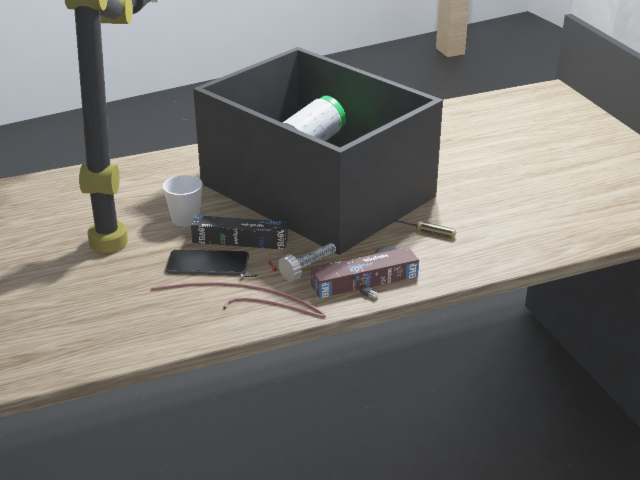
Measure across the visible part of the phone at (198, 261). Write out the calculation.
Actual size ≈ 14.8 cm
Endpoints: (168, 261), (247, 263)
Size in the image = √((247 − 168)² + (263 − 261)²) = 79 px
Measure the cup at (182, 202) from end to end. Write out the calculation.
Actual size ≈ 10.4 cm
Endpoints: (182, 175), (182, 226)
Size in the image = 226 − 175 = 51 px
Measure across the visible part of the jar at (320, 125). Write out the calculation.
Actual size ≈ 7.7 cm
Endpoints: (306, 106), (328, 137)
Size in the image = √((328 − 306)² + (137 − 106)²) = 38 px
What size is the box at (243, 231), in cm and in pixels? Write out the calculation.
Actual size ≈ 18.8 cm
Endpoints: (191, 228), (287, 235)
Size in the image = √((287 − 191)² + (235 − 228)²) = 96 px
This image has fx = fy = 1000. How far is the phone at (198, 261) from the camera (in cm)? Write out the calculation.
Depth = focal length × actual size / size in the image = 1000 × 14.8 / 79 = 187.3 cm
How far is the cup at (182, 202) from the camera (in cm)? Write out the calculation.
Depth = focal length × actual size / size in the image = 1000 × 10.4 / 51 = 203.9 cm
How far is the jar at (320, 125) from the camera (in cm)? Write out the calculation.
Depth = focal length × actual size / size in the image = 1000 × 7.7 / 38 = 202.6 cm
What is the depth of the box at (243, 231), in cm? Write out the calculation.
Depth = focal length × actual size / size in the image = 1000 × 18.8 / 96 = 195.8 cm
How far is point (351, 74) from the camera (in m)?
2.084
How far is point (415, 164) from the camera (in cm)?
196.8
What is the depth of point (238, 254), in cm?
187.9
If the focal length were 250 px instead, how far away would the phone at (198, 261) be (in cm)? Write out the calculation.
Depth = focal length × actual size / size in the image = 250 × 14.8 / 79 = 46.8 cm
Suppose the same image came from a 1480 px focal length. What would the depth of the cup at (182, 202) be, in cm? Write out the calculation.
Depth = focal length × actual size / size in the image = 1480 × 10.4 / 51 = 301.8 cm
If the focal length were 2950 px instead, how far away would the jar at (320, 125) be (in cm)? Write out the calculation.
Depth = focal length × actual size / size in the image = 2950 × 7.7 / 38 = 597.8 cm
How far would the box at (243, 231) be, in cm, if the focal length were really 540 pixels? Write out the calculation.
Depth = focal length × actual size / size in the image = 540 × 18.8 / 96 = 105.8 cm
